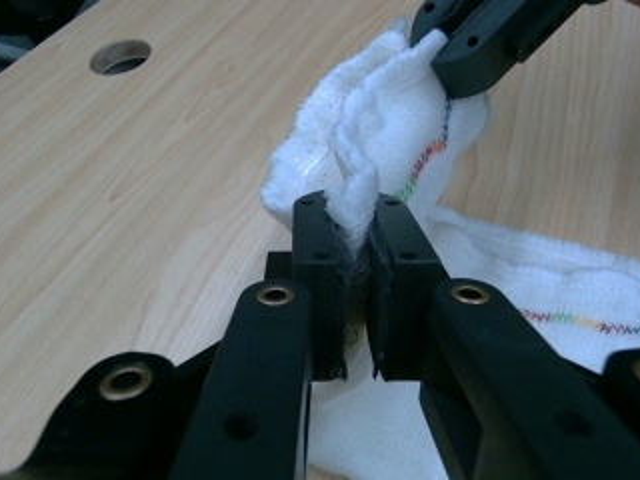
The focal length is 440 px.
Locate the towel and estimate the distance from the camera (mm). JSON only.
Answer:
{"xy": [373, 129], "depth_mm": 112}

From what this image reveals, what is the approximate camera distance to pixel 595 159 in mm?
247

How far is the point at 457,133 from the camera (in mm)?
141

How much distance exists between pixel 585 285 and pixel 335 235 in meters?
0.154

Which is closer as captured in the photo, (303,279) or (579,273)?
(303,279)

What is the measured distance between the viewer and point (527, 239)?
217 mm

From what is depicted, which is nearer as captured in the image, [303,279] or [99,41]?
[303,279]

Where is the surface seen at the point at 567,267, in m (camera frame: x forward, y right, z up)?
(0.204, 0.116, -0.013)

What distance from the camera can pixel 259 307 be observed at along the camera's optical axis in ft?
0.230

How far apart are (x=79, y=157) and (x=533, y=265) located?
27.6 cm

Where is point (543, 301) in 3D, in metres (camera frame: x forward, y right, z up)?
(0.192, 0.098, -0.027)

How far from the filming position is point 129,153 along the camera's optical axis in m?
0.278

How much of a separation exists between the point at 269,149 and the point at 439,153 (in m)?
0.154

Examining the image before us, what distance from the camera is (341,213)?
0.317ft

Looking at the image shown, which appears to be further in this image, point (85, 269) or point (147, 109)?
point (147, 109)

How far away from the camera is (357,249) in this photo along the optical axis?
97 mm

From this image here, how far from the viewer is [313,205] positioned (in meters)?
0.099

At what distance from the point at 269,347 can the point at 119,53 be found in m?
0.379
